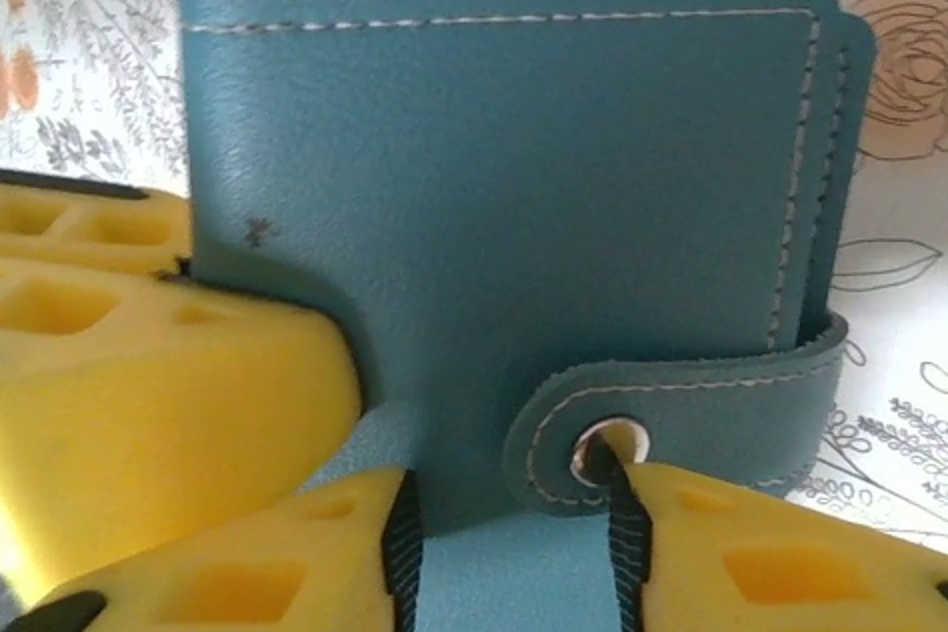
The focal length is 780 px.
How far is the wallet at (555, 197) from my fingertips?
Answer: 0.038 m
